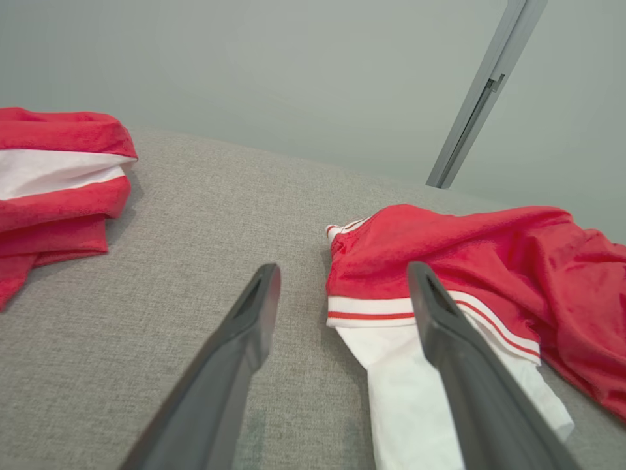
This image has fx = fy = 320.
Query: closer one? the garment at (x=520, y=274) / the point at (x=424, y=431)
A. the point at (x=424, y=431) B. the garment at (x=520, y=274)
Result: A.
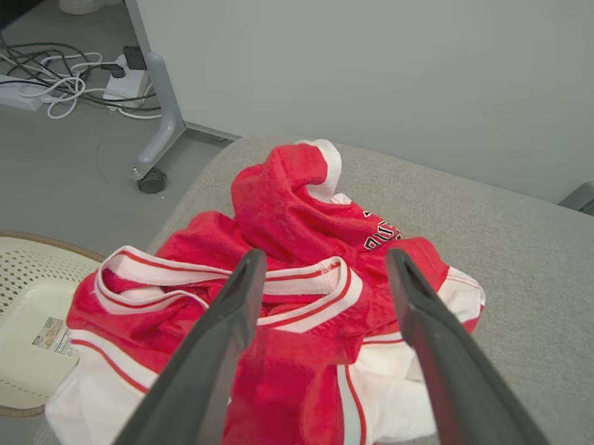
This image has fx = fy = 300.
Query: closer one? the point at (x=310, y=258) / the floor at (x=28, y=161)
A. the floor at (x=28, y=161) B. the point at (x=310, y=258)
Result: B.
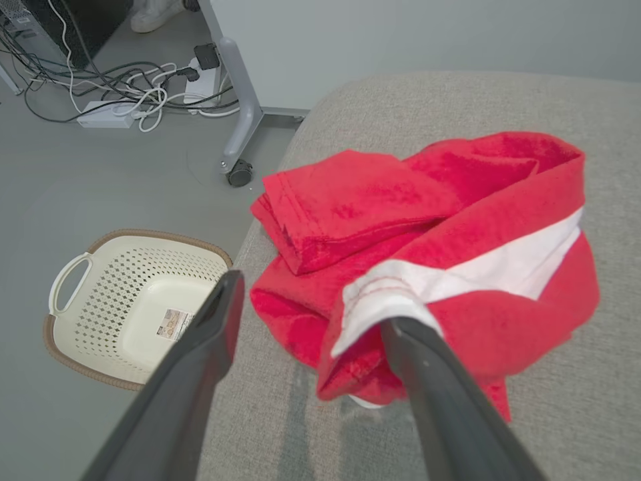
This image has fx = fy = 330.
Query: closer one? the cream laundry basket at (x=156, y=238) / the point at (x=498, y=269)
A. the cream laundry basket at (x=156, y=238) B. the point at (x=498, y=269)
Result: B.
